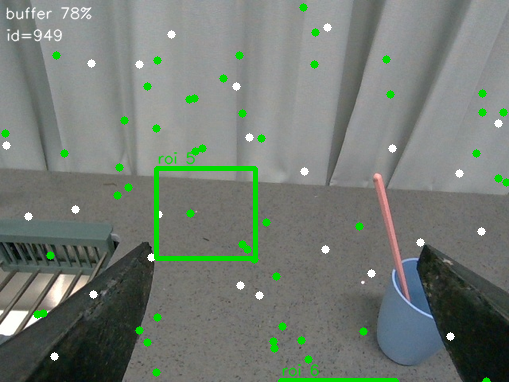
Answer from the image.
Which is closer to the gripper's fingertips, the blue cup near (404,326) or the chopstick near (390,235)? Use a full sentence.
Weighing the blue cup near (404,326) against the chopstick near (390,235), the one closer to the hand is the chopstick.

